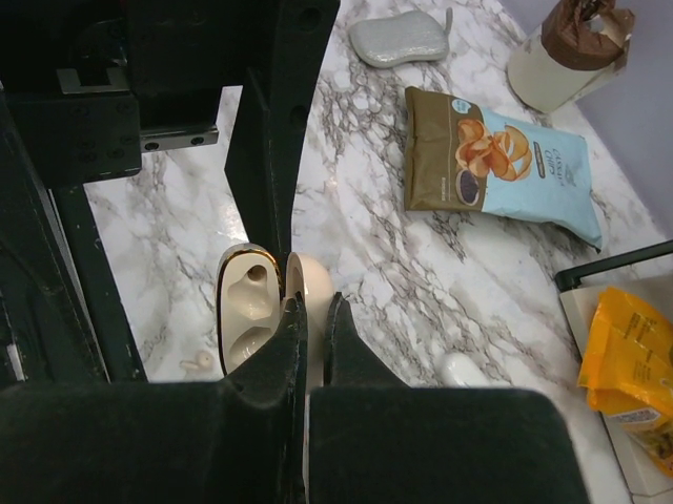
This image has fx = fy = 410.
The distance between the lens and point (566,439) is 0.032 meters.
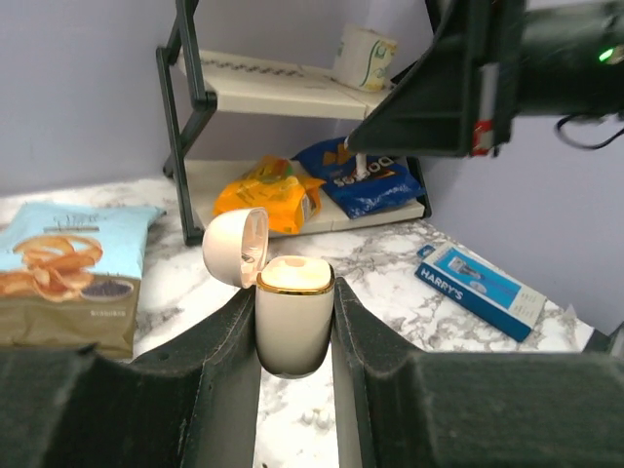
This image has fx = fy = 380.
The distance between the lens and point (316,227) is 0.676 meters.
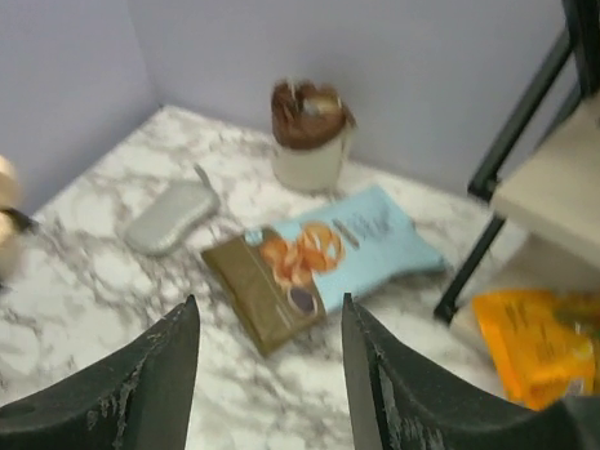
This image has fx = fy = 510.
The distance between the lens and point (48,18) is 0.752 meters.
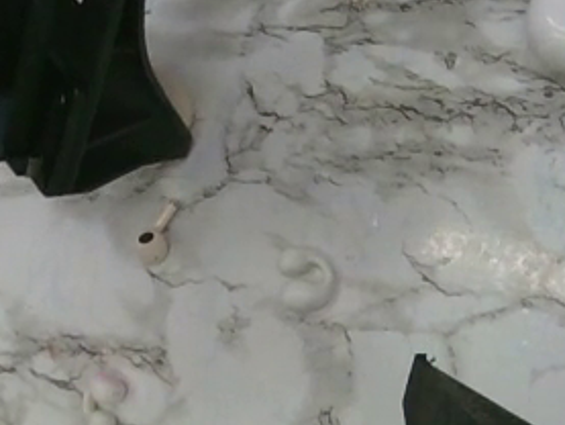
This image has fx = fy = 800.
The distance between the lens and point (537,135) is 0.307 meters.
